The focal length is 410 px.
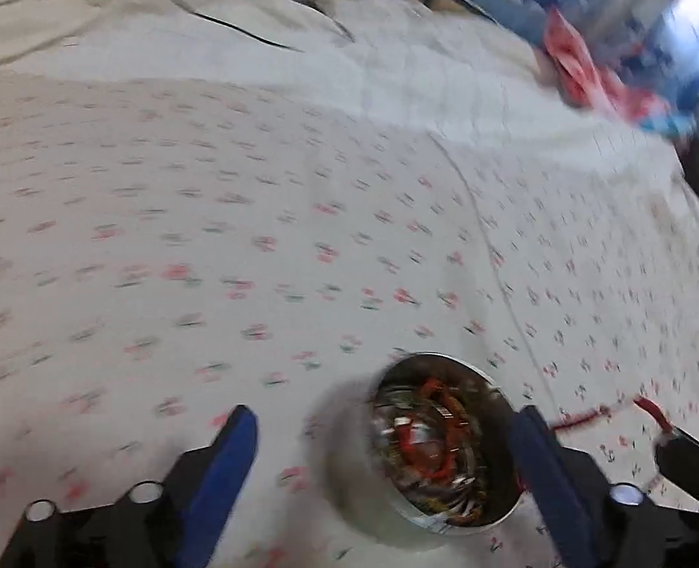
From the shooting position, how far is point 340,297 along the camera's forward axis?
27.0cm

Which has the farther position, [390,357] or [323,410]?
[390,357]

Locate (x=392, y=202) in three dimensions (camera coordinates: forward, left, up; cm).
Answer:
(34.3, -3.6, 7.0)

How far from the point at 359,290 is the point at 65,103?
342mm

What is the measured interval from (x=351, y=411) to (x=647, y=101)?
1.157 metres

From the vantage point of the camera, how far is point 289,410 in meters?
0.207

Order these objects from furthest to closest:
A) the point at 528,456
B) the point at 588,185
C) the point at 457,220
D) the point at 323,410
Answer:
1. the point at 588,185
2. the point at 457,220
3. the point at 323,410
4. the point at 528,456

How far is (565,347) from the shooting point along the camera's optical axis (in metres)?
0.304

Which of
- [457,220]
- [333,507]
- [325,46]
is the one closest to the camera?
[333,507]

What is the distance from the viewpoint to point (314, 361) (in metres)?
0.233

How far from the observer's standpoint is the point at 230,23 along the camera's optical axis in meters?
0.463

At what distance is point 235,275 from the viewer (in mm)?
243

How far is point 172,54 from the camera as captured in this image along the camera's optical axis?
388mm

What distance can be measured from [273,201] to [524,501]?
0.888 ft

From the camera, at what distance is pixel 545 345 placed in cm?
29.9

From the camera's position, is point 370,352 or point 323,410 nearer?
point 323,410

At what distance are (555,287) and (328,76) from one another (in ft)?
1.157

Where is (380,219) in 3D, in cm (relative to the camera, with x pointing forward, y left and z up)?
(32.9, -2.5, 5.3)

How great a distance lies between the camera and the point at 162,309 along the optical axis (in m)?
0.206

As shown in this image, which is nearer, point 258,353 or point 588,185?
point 258,353

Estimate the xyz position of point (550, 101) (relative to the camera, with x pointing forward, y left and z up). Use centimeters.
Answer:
(60.4, -34.8, 33.0)

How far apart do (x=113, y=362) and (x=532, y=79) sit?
3.021ft

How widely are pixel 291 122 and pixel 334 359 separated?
0.805ft
